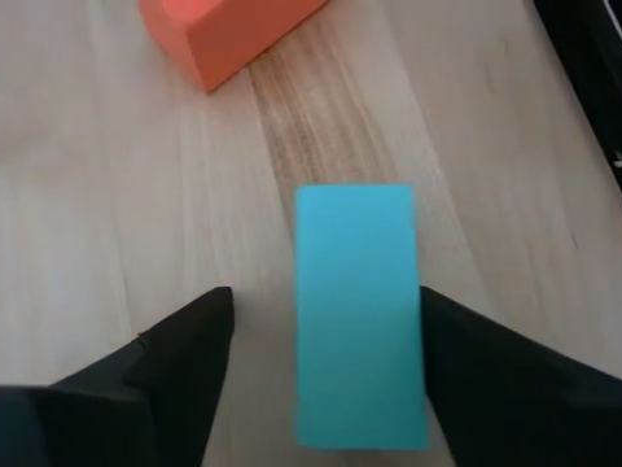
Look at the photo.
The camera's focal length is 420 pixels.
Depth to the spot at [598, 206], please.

4.3 in

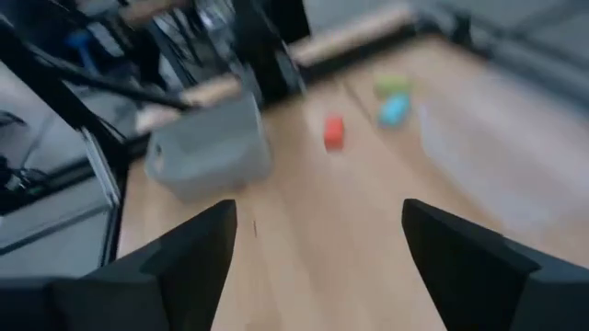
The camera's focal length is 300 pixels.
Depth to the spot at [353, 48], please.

26.7 in

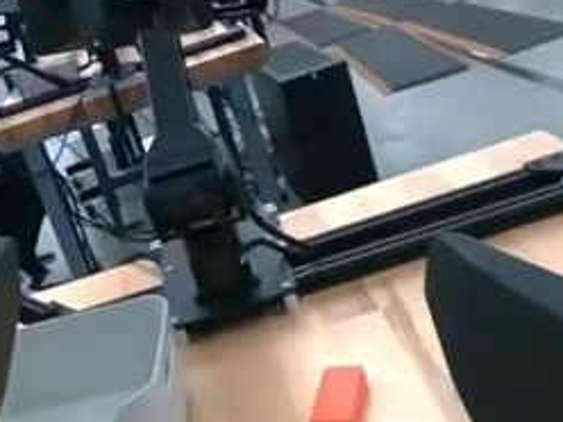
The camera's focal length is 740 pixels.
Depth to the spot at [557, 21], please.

167.3 in

